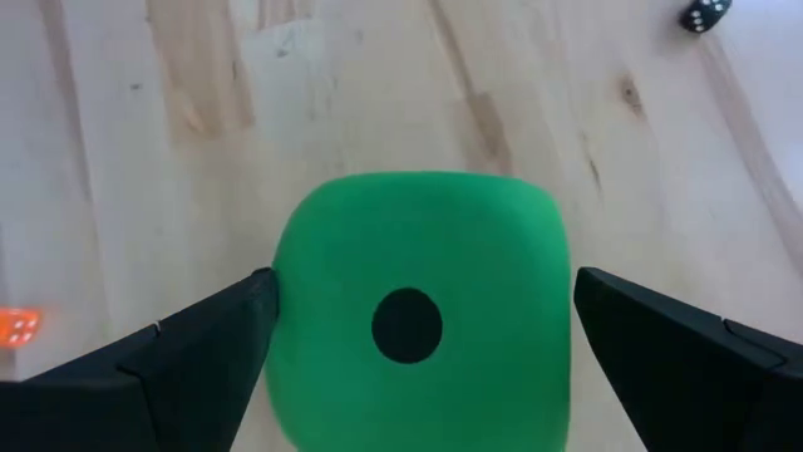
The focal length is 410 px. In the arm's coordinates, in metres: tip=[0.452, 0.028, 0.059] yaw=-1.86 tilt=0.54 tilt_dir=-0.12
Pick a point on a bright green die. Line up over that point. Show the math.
Bright green die: at (417, 364)
Where the gripper would land: (439, 292)
Error right in the picture ≈ -0.006 m
Error up in the picture ≈ -0.016 m
Picture right, in the arm's axes = (cos(yaw), sin(yaw)) = (cos(-1.86), sin(-1.86)) = (-0.285, -0.958)
Picture up, in the arm's axes = (-sin(yaw), cos(yaw)) = (0.958, -0.285)
Move = error right · picture right + error up · picture up = -0.006 · (-0.285, -0.958) + (-0.016) · (0.958, -0.285) = (-0.014, 0.010) m
Target = tip + move = (0.452, 0.028) + (-0.014, 0.010) = (0.438, 0.038) m
Distance to move = √((-0.014)² + 0.010²) = 0.017 m
Lined up to begin with (within 0.02 m)? 0.017 < 0.02, so yes
